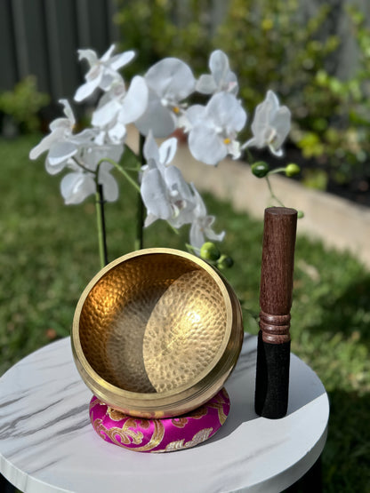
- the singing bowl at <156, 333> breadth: 14.8cm.
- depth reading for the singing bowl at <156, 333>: 76.3cm.
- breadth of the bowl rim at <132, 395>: 14.3cm.
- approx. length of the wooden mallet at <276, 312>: 18.0cm.
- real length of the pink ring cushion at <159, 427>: 11.1cm.
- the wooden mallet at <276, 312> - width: 2.4cm.
